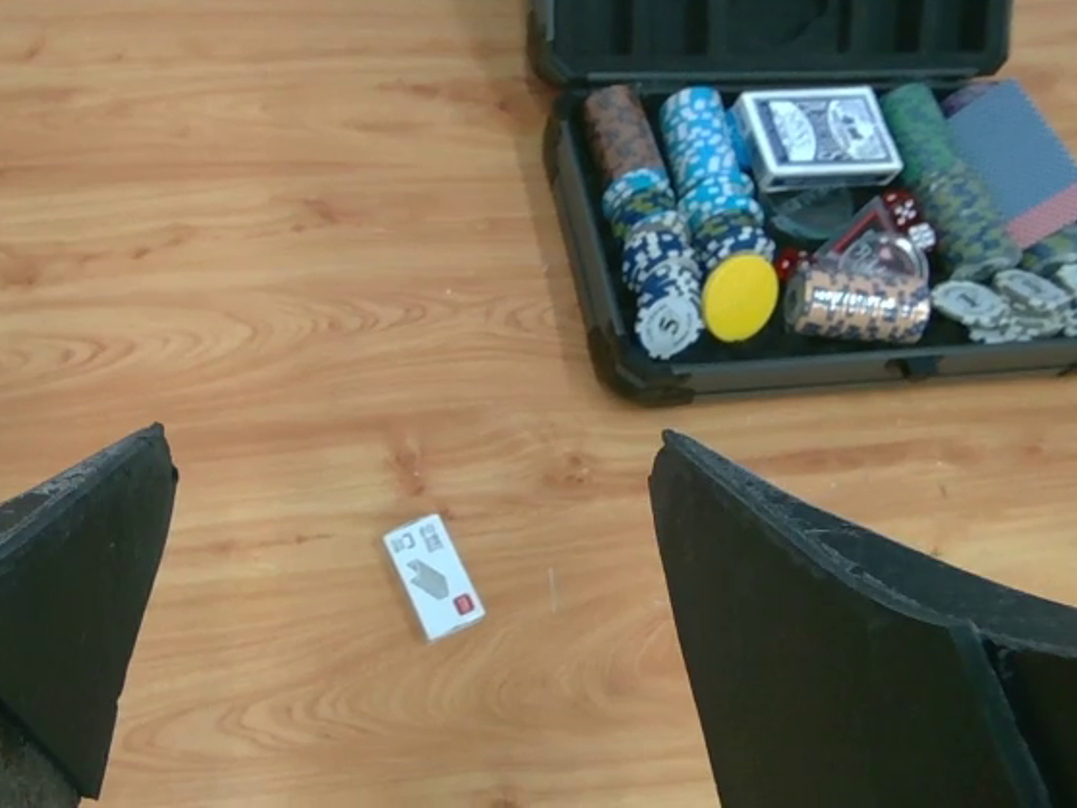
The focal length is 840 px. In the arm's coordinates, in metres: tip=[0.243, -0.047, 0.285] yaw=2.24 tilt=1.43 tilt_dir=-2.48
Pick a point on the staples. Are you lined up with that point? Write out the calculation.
Staples: at (434, 577)
Going straight down, the gripper lands at: (376, 698)
Gap right in the picture ≈ 0.025 m
Gap up in the picture ≈ 0.053 m
Picture right, in the arm's axes = (cos(yaw), sin(yaw)) = (cos(2.24), sin(2.24)) = (-0.620, 0.784)
Picture up, in the arm's axes = (-sin(yaw), cos(yaw)) = (-0.784, -0.620)
Move = gap right × picture right + gap up × picture up = 0.025 × (-0.620, 0.784) + 0.053 × (-0.784, -0.620) = (-0.057, -0.013) m
New position = tip + move = (0.243, -0.047) + (-0.057, -0.013) = (0.186, -0.060) m
Distance to move = √((-0.057)² + (-0.013)²) = 0.058 m
Lined up (within 0.02 m)? 0.058 ≥ 0.02, so no
